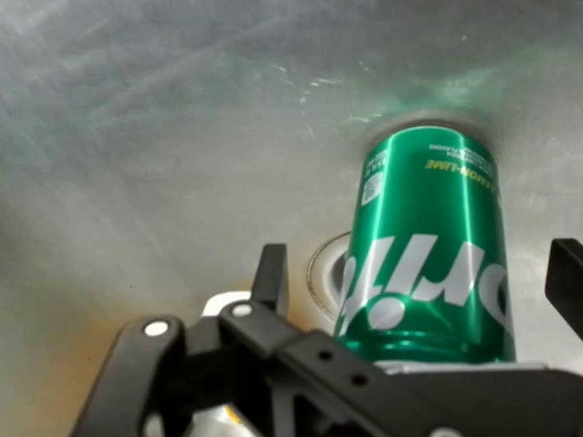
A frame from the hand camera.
Checking the surface at <287, 210> against the surface at <186, 99>, the farther from the camera turns out to be the surface at <287, 210>.
The distance from the camera to the surface at <340, 260> is 24.7 cm.
From the camera's viewpoint, the farther of the surface at <515, 217> and the surface at <541, 89> is the surface at <515, 217>.
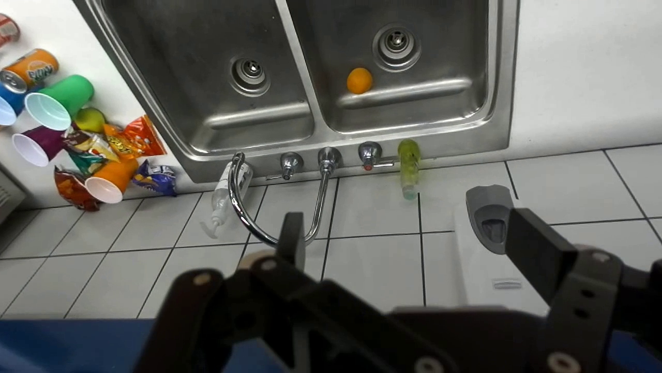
Checking the surface at <298, 237> against the surface at <561, 148>, the farther from the camera turns out to be the surface at <561, 148>.
The distance from the camera to the surface at <536, 125> is 81.5 cm.
From the camera's viewpoint, the farther of the surface at <107, 344> and the surface at <194, 309> is the surface at <107, 344>.
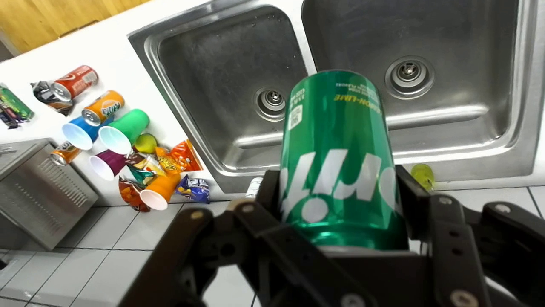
Checking the surface at <221, 41> against the surface at <21, 114>, the farther from the camera turns out to be the surface at <21, 114>.
The distance from the camera to the surface at <60, 255> is 117.5 cm.
From the camera's viewpoint, the farther of the surface at <202, 198> and the surface at <311, 187> is the surface at <202, 198>.
